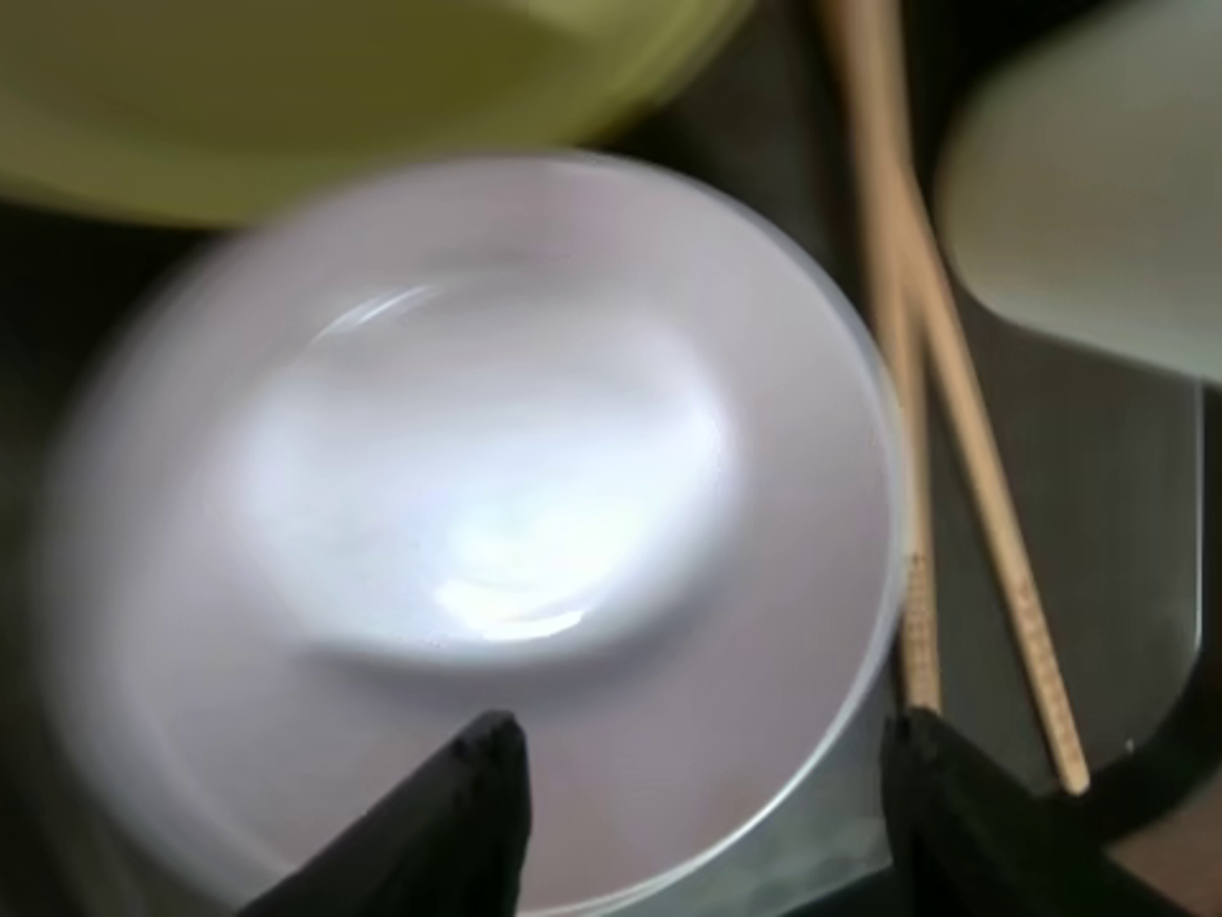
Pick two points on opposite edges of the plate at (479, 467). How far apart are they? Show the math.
True size ≈ 14.6 cm
Edges: (49, 516), (901, 544)
Size in pixels = √((901 − 49)² + (544 − 516)²) = 852 px
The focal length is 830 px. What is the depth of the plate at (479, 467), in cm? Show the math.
Depth = focal length × true size / size in pixels = 830 × 14.6 / 852 = 14.2 cm
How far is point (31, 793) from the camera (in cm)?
14.7
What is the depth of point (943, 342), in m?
0.182
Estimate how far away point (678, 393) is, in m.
0.159
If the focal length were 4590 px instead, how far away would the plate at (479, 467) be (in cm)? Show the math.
Depth = focal length × true size / size in pixels = 4590 × 14.6 / 852 = 78.7 cm
